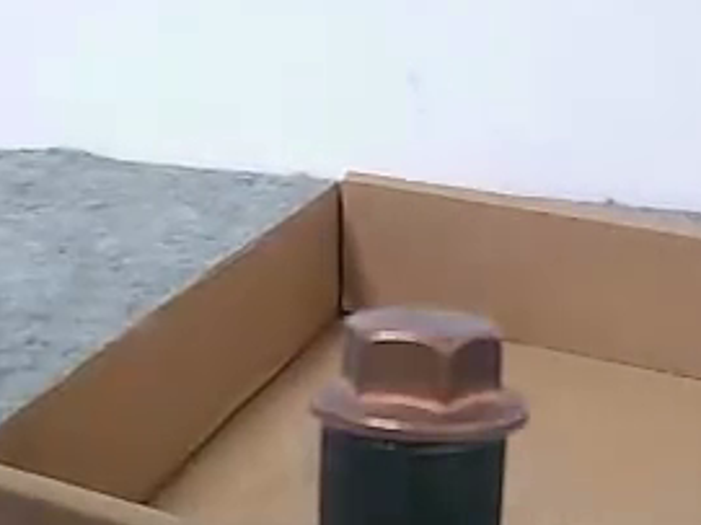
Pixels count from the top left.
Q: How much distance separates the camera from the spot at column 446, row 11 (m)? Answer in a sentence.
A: The spot at column 446, row 11 has a depth from the camera of 0.42 metres.
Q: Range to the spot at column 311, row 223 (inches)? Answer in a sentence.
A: The estimated depth of the spot at column 311, row 223 from the camera is 12 inches.
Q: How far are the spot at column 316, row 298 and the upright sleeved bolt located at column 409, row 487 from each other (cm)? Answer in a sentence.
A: distance from the spot at column 316, row 298 to the upright sleeved bolt located at column 409, row 487 is roughly 21 centimetres
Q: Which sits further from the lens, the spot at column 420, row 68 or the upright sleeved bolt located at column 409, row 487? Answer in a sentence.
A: From the camera's viewpoint, the farther of the upright sleeved bolt located at column 409, row 487 and the spot at column 420, row 68 is the spot at column 420, row 68.
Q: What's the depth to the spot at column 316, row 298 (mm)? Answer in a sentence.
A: Seen from the camera, the spot at column 316, row 298 lies at a depth of 309 millimetres.
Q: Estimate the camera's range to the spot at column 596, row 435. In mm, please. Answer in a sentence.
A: The camera is separated from the spot at column 596, row 435 by 268 millimetres.
